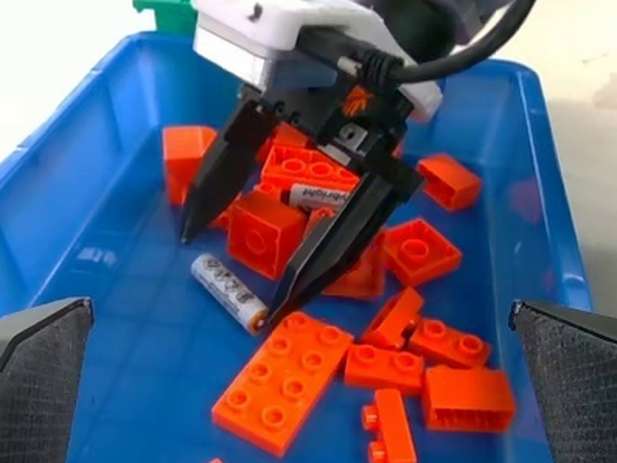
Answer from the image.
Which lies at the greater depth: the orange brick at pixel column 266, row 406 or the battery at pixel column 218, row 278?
the battery
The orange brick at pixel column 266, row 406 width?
1.1 inches
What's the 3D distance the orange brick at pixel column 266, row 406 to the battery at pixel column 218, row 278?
2.7 inches
